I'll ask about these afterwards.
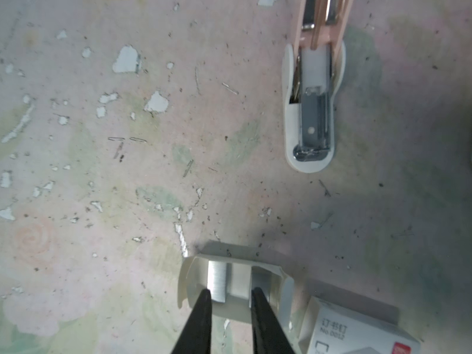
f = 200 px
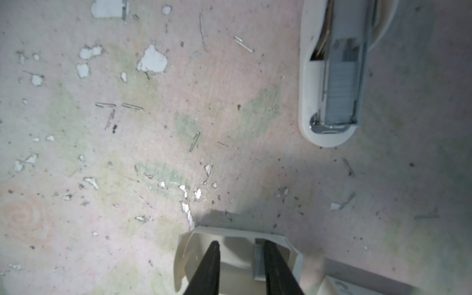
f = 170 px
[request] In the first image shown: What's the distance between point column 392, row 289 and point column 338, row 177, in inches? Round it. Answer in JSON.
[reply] {"estimate_in": 3}
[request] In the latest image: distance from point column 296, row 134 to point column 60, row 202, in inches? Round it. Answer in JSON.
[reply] {"estimate_in": 6}
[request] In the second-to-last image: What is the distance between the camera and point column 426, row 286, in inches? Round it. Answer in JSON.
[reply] {"estimate_in": 5}
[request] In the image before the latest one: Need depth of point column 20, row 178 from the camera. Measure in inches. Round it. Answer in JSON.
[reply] {"estimate_in": 6}
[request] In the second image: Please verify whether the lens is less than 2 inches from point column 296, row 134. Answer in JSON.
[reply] {"estimate": false}
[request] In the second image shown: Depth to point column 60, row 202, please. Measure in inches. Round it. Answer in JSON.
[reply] {"estimate_in": 4}
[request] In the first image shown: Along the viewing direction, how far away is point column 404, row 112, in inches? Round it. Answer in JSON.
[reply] {"estimate_in": 5}
